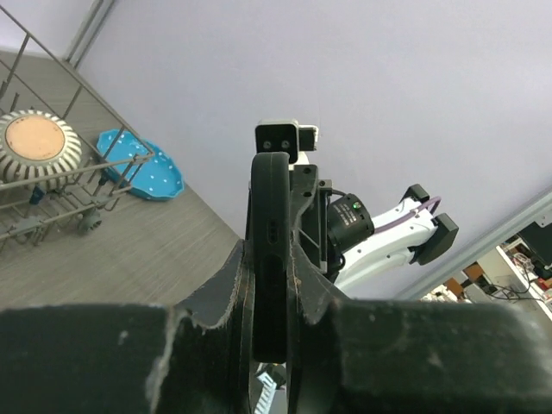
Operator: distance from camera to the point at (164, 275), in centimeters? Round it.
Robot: The camera is 57 centimeters from the point at (164, 275).
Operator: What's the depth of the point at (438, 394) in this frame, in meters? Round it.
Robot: The point at (438, 394) sits about 0.03 meters away.
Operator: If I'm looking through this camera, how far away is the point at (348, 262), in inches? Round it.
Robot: Approximately 17 inches.
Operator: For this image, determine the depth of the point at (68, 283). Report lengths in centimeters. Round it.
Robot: Approximately 44 centimeters.
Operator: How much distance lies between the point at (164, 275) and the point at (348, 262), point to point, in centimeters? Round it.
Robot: roughly 32 centimeters
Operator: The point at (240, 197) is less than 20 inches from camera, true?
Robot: no
